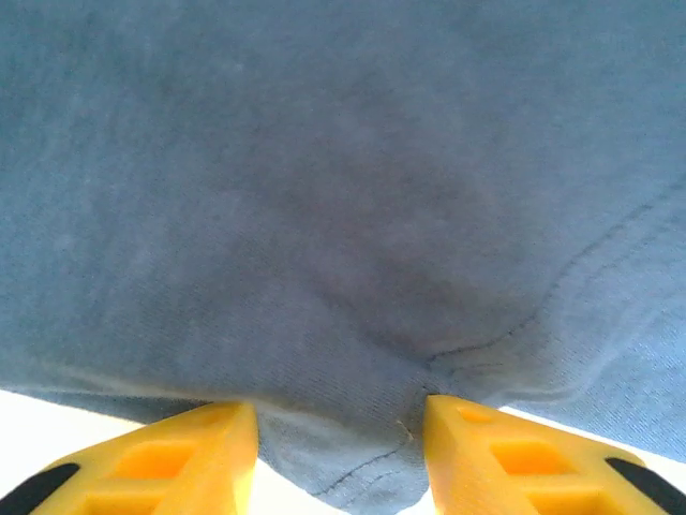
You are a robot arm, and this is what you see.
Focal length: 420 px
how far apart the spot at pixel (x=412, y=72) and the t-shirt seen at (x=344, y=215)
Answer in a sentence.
The estimated distance from the t-shirt seen at (x=344, y=215) to the spot at pixel (x=412, y=72) is 29 millimetres.

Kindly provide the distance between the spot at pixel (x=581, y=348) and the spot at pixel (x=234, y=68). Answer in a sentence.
The actual distance between the spot at pixel (x=581, y=348) and the spot at pixel (x=234, y=68) is close to 89 millimetres.

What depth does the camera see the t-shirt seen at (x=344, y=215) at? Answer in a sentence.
The z-distance from the camera to the t-shirt seen at (x=344, y=215) is 83 millimetres.

